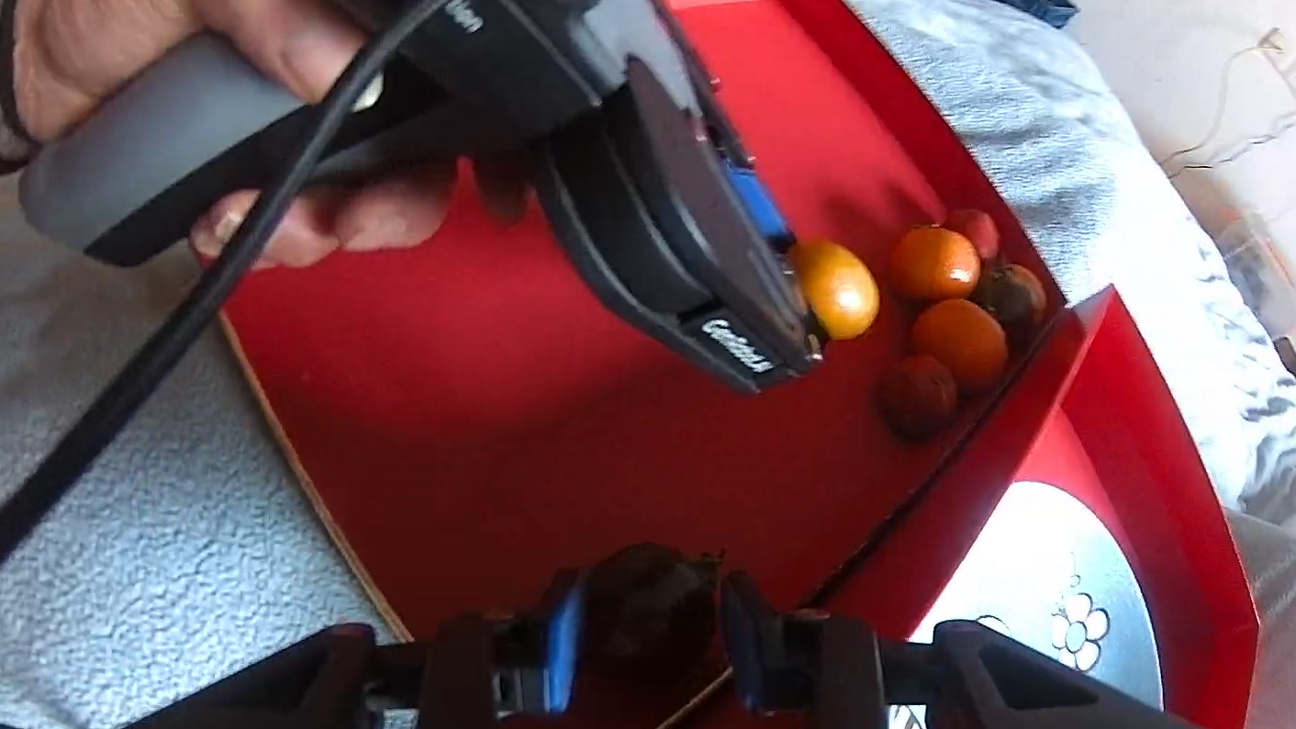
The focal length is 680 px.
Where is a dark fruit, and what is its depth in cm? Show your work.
Position in the image: (648, 600)
Opposite edges: (644, 679), (655, 544)
Apparent size = √((655 − 644)² + (679 − 544)²) = 135 px
Physical size ≈ 3.1 cm
Distance = focal length × physical size ÷ apparent size = 680 × 3.1 ÷ 135 = 15.6 cm
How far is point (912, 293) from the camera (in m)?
0.28
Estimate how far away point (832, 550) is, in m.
0.22
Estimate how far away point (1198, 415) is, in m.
0.43
